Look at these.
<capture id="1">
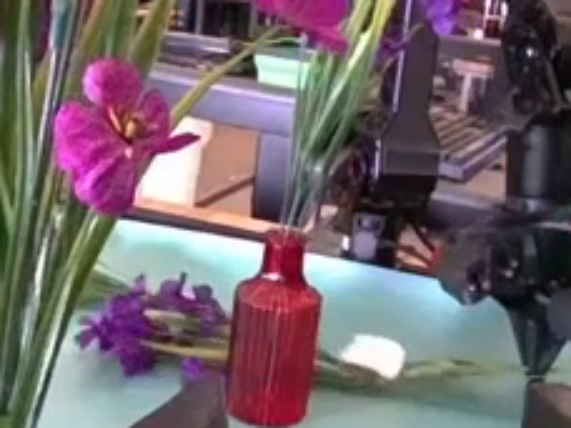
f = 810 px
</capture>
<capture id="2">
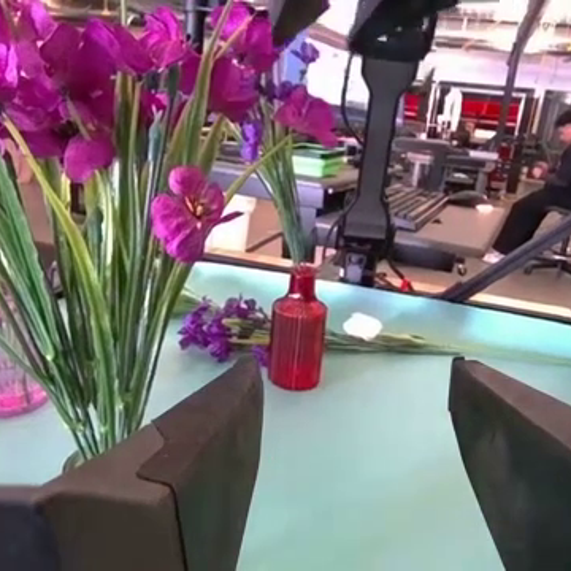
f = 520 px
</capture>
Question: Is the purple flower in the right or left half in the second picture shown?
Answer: left

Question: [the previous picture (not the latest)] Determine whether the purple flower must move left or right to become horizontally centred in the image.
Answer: right

